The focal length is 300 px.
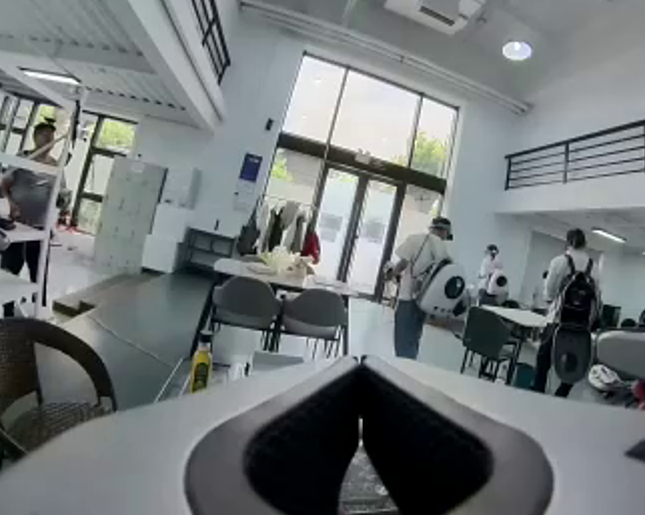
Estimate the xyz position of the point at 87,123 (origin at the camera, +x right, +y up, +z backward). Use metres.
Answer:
(-4.457, 2.303, -4.599)

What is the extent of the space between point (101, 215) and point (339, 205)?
4.078 m

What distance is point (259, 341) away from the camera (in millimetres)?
3023

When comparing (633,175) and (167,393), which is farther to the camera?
(633,175)

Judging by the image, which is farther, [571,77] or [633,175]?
[571,77]

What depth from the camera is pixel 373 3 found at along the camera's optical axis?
447.8 cm

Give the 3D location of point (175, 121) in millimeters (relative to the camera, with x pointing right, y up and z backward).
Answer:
(-2594, 2261, -4669)

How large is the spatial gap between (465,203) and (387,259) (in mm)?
1940

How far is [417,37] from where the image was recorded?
4831 millimetres

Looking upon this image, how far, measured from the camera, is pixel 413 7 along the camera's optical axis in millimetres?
3826

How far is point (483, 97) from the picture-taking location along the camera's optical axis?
5.318 m

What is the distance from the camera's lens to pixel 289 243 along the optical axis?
504.9cm

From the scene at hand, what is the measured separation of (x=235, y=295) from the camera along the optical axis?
79.18 inches

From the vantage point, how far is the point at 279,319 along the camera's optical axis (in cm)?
228.3

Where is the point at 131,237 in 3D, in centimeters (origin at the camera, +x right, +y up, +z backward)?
(-300.3, 23.6, -442.0)

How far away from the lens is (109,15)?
2068 mm

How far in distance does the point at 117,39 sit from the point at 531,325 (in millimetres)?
5194

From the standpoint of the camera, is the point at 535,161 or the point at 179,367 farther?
the point at 535,161

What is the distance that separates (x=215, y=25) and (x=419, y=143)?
4.286m

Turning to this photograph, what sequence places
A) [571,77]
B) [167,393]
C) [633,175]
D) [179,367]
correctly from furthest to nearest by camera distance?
1. [571,77]
2. [633,175]
3. [179,367]
4. [167,393]

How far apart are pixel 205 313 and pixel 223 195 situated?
3.196m

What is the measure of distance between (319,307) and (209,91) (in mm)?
3360

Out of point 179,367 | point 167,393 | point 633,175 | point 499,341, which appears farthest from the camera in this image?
point 633,175
